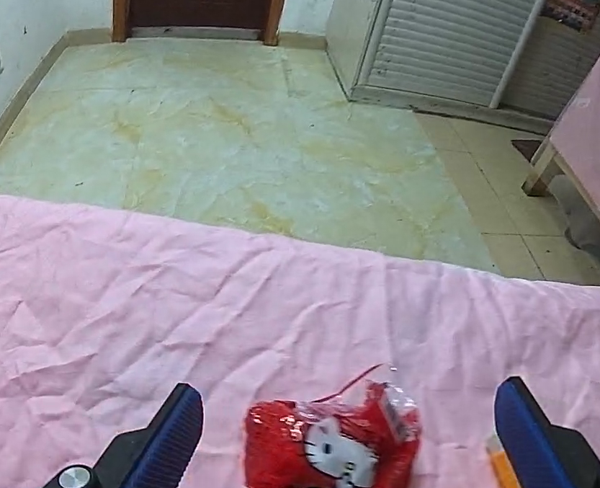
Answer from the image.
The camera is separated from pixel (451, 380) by 19.8 centimeters.
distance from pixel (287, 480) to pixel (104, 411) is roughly 8.3 centimeters
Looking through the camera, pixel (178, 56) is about 203.1 centimeters away.
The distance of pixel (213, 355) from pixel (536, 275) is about 146.9 centimeters.
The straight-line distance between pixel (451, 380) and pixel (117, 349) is 15.7 centimeters.
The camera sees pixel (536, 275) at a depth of 138.1 centimeters.
